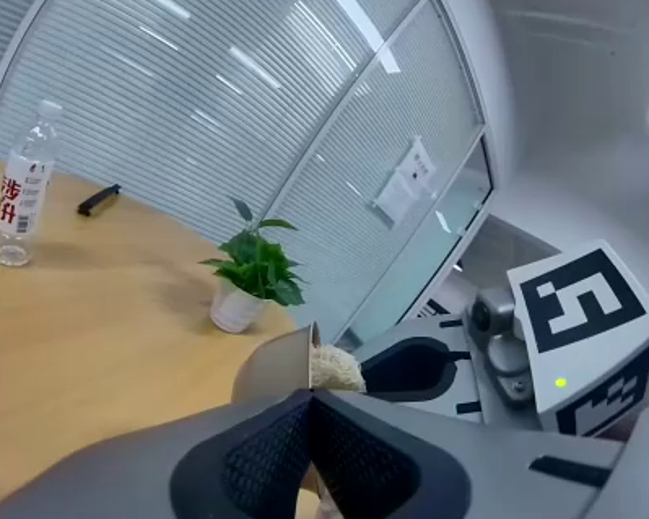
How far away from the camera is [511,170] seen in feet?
6.196

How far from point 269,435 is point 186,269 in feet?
1.806

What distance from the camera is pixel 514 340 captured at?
11.5cm

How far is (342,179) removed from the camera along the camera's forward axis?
1153 millimetres

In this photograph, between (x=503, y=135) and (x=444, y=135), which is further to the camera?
(x=503, y=135)

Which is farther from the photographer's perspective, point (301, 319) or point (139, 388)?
point (301, 319)

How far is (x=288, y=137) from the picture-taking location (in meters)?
0.939

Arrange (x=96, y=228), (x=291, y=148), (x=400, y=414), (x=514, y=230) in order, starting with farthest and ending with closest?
(x=514, y=230), (x=291, y=148), (x=96, y=228), (x=400, y=414)

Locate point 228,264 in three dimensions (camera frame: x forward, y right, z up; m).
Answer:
(0.388, -0.159, -0.008)

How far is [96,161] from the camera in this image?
23.23 inches

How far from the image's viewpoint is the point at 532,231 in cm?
177.2

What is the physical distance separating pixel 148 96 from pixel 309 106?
0.605 m

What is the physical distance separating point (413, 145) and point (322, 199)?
2.037 feet

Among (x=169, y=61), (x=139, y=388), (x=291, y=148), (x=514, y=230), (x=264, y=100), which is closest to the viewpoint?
(x=139, y=388)

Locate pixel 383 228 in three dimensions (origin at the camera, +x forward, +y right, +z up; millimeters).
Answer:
(1432, 346, 183)

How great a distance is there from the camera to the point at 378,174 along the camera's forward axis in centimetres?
123.7

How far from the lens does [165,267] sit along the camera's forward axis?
1.549 ft

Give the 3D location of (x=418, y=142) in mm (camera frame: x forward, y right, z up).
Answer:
(1269, 532, 656)

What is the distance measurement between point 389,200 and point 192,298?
1.185m

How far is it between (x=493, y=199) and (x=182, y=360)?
8.161 feet

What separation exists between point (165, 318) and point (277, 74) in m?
0.916

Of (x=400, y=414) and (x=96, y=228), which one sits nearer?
(x=400, y=414)

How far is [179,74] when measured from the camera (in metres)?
0.625
